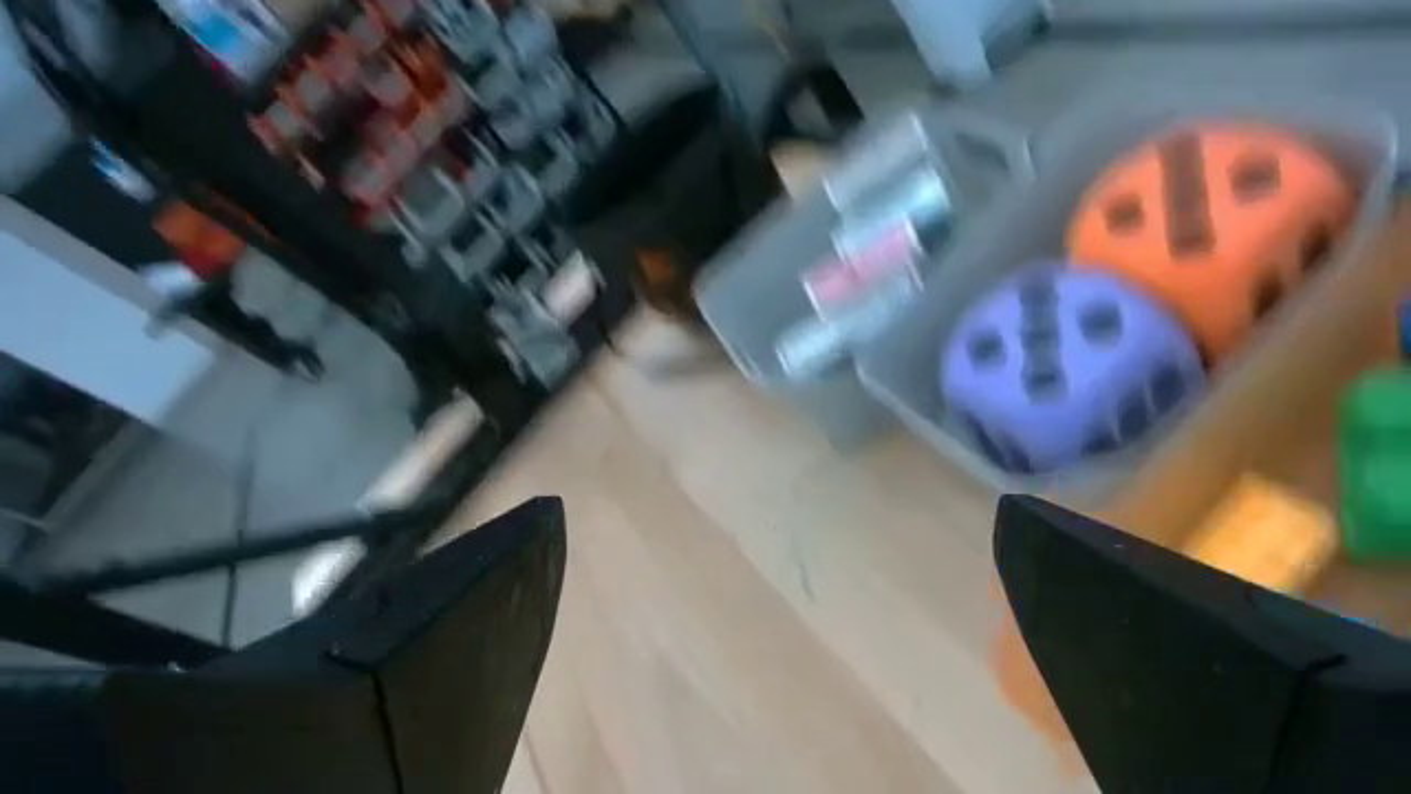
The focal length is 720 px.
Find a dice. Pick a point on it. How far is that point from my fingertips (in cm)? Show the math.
Where the fingertips would meet: pixel (778, 524), depth ≈ 10.9 cm
Dice: pixel (1213, 217), depth ≈ 27.9 cm
Ahead = object depth − fingertip depth = 27.9 − 10.9 = 17.0 cm
Right of the fingertips ≈ 18.9 cm
Down from the fingertips ≈ -9.2 cm
Distance = √(ahead² + right² + down²) = √(17.0² + 18.9² + (-9.2)²) = 27.0 cm
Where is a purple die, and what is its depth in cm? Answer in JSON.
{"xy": [1070, 360], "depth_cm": 28.3}
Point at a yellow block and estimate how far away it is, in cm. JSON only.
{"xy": [1266, 537], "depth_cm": 26.1}
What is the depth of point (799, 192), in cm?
48.9
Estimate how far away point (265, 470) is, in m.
3.801
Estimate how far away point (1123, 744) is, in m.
0.078
